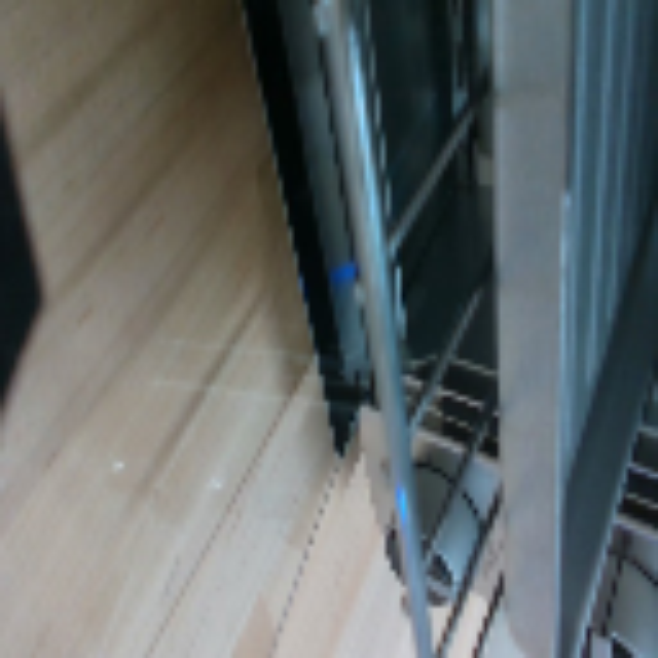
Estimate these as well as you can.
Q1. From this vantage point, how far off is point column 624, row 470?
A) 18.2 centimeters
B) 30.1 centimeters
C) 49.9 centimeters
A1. A

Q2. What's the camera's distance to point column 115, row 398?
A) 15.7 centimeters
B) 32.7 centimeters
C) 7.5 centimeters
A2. A

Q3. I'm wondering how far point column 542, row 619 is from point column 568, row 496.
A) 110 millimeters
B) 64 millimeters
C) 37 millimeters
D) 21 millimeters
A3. C

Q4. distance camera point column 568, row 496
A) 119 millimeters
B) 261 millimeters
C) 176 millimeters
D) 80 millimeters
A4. C

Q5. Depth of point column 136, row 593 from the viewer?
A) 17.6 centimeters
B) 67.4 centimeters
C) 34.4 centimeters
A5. A

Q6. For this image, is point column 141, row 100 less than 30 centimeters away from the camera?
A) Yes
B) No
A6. A

